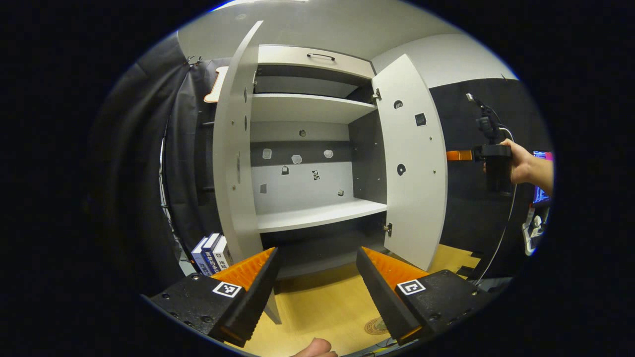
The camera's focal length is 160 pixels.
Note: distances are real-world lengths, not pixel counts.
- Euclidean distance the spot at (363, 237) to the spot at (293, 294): 420 millimeters.
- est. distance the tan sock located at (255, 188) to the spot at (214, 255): Not in view.
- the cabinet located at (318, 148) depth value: 713 millimeters.
